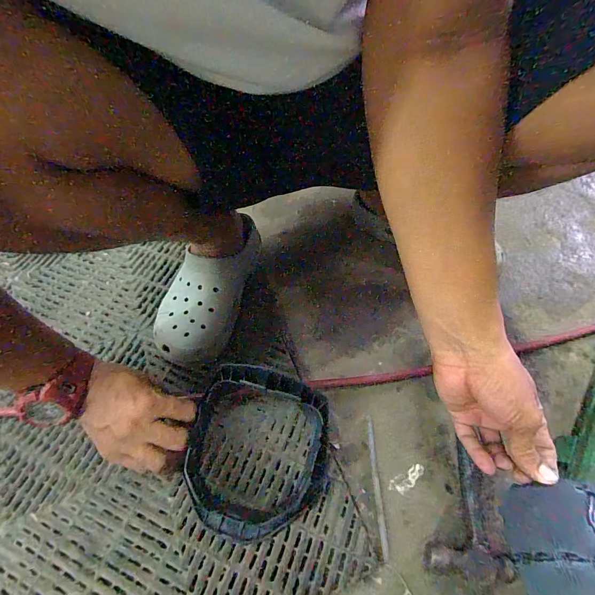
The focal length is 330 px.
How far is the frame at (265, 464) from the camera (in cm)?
42.1
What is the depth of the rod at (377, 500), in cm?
41.3
